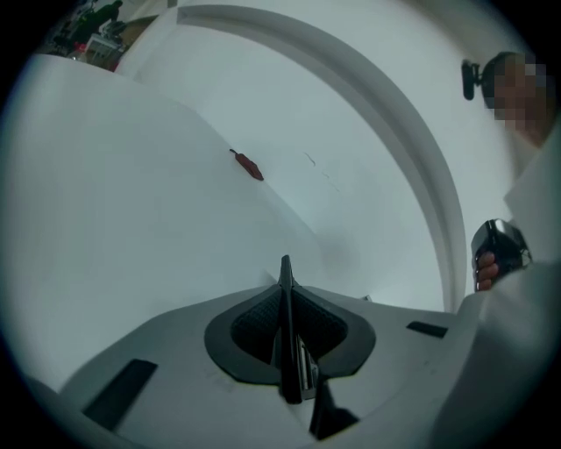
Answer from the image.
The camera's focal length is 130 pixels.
What's the z-distance of the scrap located at (247, 166) from the camera? Answer in inches. Number only.
Answer: 19
How far away does the spot at pixel (348, 120) sit from the point where this was shot? Answer in inches. Number only.
Answer: 18
closer to camera: the spot at pixel (253, 208) or the spot at pixel (319, 175)?
Answer: spot at pixel (253, 208)
Is it the case that the spot at pixel (240, 127) lies farther from the camera than the spot at pixel (325, 260)? True or false?
Answer: false
What depth would a depth sensor at the camera report for the spot at pixel (287, 161)? Answer in inches. Number only.
Answer: 22
